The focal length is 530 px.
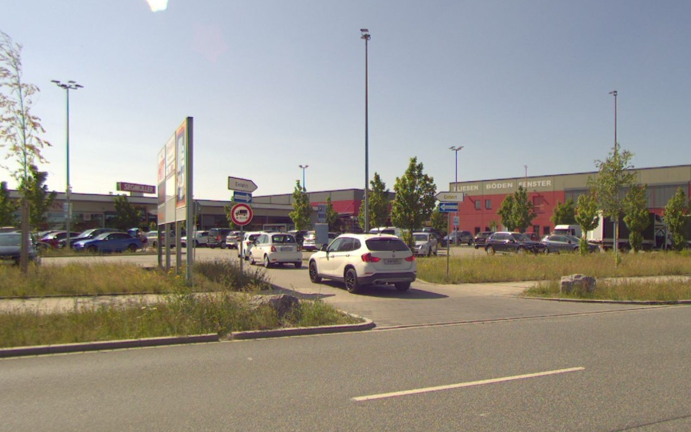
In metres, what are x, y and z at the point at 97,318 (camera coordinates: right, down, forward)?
(-4.17, 1.67, 9.10)

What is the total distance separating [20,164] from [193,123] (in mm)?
4486

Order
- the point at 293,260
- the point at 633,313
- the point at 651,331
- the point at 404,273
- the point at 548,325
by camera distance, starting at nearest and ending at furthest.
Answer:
1. the point at 651,331
2. the point at 548,325
3. the point at 633,313
4. the point at 404,273
5. the point at 293,260

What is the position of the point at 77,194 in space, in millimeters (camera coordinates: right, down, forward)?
(-34125, -2682, 69170)

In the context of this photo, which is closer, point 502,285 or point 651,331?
point 651,331

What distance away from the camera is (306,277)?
1711cm

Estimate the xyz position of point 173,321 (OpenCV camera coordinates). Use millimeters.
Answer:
(-2706, 1588, 8459)

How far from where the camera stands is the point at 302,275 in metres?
17.8

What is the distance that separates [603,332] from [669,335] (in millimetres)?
942

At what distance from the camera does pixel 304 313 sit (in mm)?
9254

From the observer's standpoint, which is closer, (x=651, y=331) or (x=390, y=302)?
(x=651, y=331)

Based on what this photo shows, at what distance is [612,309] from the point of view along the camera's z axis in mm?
11455

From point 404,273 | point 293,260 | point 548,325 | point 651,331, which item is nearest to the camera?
point 651,331

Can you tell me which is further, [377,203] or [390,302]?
[377,203]

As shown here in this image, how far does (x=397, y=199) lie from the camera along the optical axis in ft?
86.0

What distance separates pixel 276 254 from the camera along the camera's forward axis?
22890mm

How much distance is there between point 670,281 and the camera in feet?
48.5

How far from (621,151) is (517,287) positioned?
12601 mm

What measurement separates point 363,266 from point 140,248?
77.7 feet

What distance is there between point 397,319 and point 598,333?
339 centimetres

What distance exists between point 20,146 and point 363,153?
14449 mm

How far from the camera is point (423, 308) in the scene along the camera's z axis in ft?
36.6

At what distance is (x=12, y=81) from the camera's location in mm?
14075
